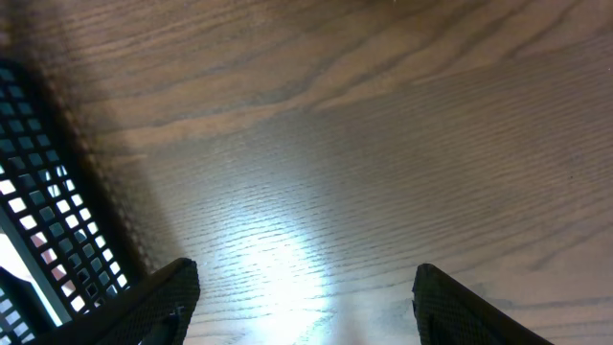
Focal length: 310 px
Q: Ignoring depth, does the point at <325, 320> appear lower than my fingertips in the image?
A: yes
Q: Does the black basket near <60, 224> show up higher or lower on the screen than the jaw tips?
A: higher
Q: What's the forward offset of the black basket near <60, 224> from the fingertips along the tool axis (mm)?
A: 107 millimetres
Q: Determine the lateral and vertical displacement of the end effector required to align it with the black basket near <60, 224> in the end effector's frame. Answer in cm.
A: left 17.0 centimetres; down 5.2 centimetres
